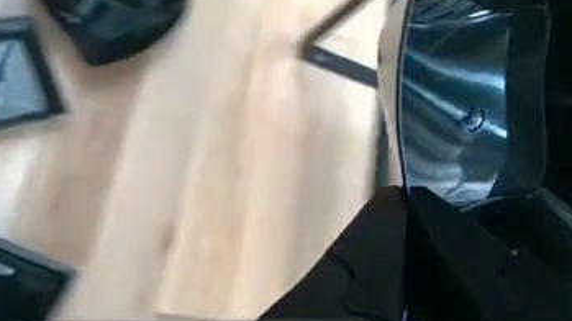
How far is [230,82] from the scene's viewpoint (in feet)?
1.265

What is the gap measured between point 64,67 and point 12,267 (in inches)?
4.66

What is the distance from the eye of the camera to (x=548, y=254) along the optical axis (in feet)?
0.422

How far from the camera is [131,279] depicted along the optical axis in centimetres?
33.1

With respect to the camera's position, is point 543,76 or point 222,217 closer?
point 543,76

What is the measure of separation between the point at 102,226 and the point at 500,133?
0.831ft

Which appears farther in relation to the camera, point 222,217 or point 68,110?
point 222,217

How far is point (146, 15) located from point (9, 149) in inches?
4.29

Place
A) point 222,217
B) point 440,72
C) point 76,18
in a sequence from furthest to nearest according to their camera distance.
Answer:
point 222,217
point 76,18
point 440,72

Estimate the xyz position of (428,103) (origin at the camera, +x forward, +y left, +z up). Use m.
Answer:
(0.136, -0.038, 0.015)

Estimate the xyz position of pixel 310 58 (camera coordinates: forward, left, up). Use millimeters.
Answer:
(419, -20, 82)

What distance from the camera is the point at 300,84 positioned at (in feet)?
1.350

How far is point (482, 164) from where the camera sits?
0.460ft

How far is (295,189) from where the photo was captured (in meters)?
0.391

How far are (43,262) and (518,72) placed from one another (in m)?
0.262

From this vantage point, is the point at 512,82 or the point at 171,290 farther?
the point at 171,290

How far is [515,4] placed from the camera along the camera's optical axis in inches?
5.28

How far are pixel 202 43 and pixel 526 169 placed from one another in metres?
0.283

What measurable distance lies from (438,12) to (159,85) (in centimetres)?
25.8

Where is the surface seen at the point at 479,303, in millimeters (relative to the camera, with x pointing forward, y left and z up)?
(60, -22, -17)

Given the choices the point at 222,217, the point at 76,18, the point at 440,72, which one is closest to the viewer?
the point at 440,72

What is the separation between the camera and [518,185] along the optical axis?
14.2 cm

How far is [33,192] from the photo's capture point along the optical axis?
12.50 inches
